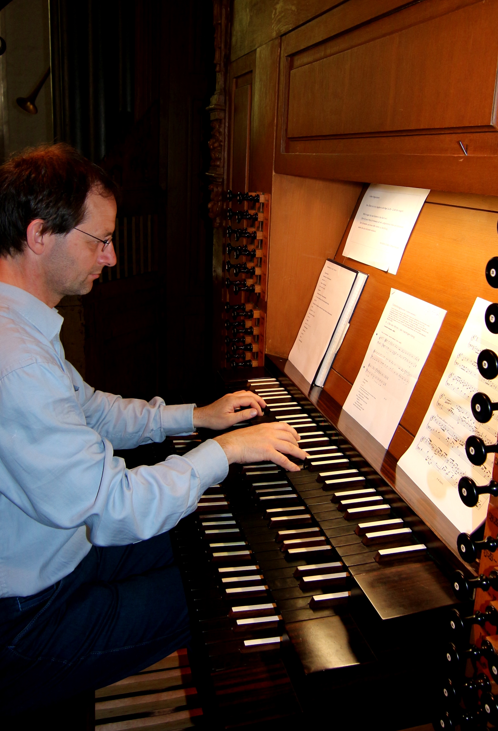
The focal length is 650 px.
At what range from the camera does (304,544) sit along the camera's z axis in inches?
58.6

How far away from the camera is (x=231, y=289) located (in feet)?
10.2

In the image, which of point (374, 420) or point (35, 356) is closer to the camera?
point (35, 356)

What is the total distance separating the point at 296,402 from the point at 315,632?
984 millimetres

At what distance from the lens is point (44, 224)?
5.36 feet

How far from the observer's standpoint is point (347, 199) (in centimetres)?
241

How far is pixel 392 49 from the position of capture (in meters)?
1.54

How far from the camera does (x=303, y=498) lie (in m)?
1.60

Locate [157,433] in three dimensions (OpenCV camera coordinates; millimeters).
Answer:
(-309, 230, 2208)

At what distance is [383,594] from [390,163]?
981 millimetres

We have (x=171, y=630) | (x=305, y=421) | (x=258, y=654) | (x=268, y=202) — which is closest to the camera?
(x=258, y=654)

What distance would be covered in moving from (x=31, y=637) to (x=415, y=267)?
1356mm

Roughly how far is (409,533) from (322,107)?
1347 mm

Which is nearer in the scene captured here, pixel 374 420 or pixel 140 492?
pixel 140 492

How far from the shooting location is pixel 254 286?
110 inches

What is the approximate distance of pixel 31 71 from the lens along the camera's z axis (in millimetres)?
6235

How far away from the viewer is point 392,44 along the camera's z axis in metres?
1.54

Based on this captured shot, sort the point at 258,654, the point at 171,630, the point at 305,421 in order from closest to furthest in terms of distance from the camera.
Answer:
the point at 258,654 < the point at 171,630 < the point at 305,421

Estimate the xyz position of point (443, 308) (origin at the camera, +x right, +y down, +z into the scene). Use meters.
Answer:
(0.51, -0.15, 1.66)

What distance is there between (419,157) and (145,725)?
1.84m

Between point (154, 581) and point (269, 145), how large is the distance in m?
1.73

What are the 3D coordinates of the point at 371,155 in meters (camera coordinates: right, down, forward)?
(0.32, -0.54, 1.65)

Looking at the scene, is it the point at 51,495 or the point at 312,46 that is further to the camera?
the point at 312,46
